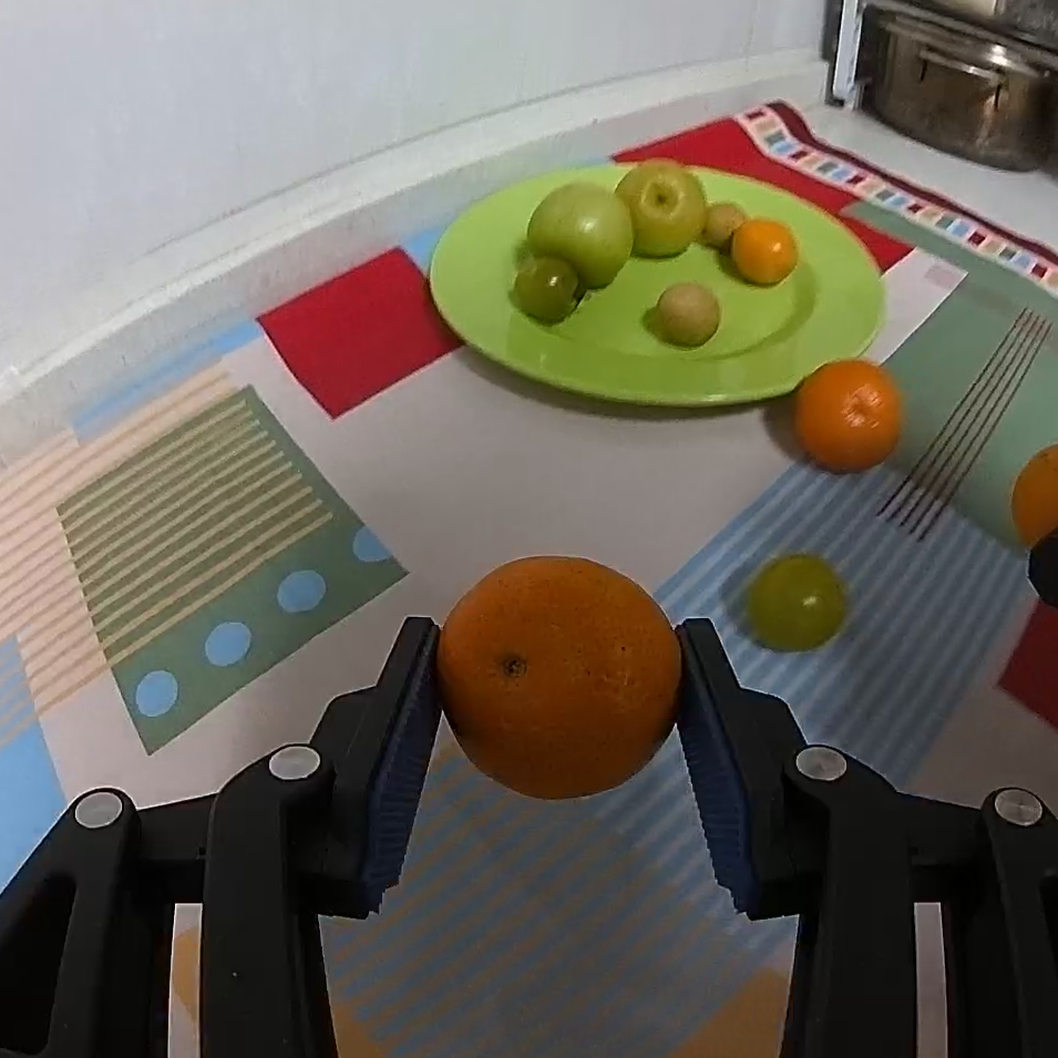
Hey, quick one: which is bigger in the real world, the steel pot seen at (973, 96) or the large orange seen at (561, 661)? steel pot
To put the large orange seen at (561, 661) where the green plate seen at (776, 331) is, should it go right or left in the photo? right
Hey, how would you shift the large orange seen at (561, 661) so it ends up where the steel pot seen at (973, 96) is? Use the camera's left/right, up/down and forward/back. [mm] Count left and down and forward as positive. [-355, -340, 342]
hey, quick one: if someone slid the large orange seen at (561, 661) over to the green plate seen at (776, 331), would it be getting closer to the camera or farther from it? farther
